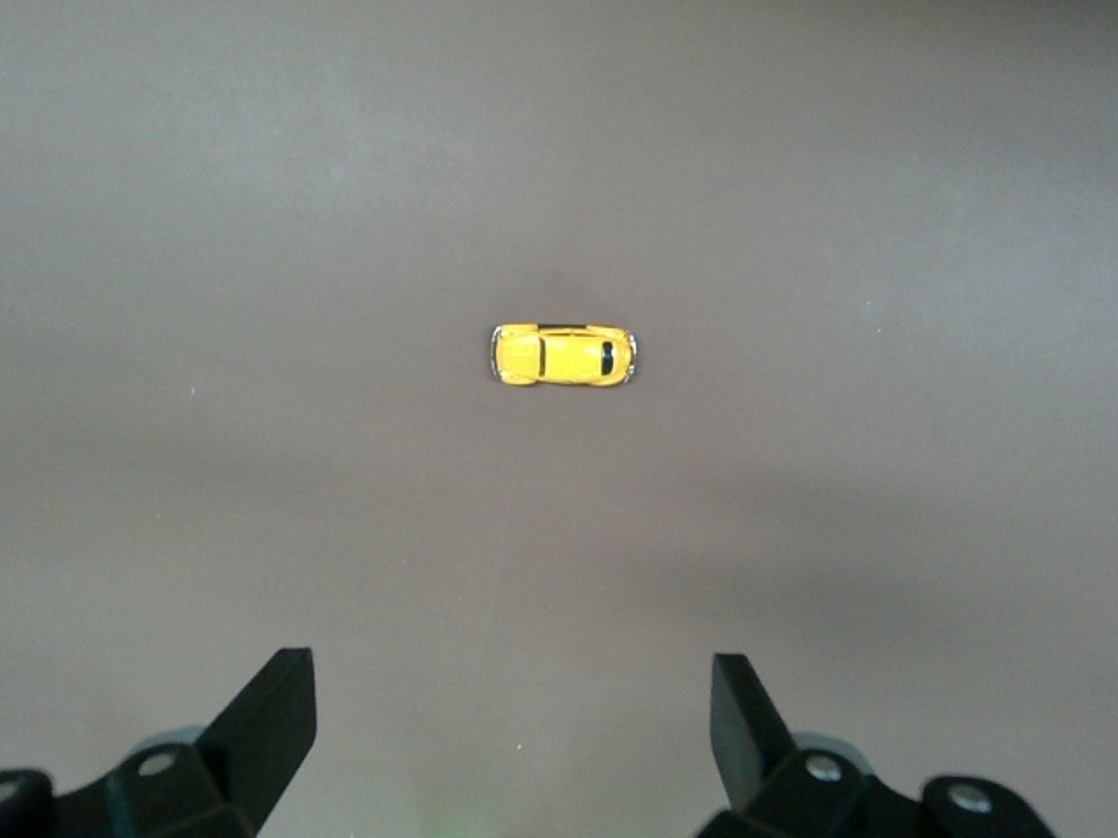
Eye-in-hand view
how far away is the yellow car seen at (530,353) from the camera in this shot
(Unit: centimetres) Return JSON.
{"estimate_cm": 51}
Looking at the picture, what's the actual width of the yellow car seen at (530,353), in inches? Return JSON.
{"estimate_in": 2}
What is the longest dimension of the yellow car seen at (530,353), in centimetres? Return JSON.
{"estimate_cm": 11}
